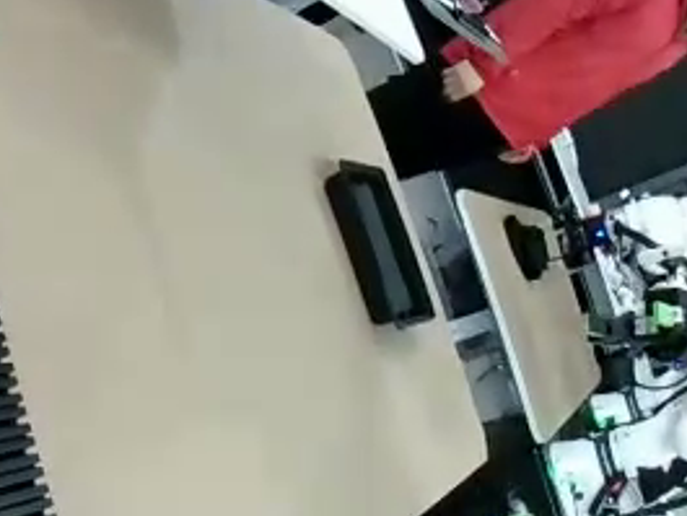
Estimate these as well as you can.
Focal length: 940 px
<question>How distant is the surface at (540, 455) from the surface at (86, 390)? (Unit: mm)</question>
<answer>1629</answer>
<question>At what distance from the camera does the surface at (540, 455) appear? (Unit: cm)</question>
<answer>200.1</answer>
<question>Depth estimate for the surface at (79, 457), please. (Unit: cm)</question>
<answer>49.5</answer>
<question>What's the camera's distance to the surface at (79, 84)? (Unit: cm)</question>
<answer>62.9</answer>
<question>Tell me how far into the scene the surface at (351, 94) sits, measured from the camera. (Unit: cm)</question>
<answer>118.6</answer>
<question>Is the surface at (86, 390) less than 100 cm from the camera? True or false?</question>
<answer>true</answer>
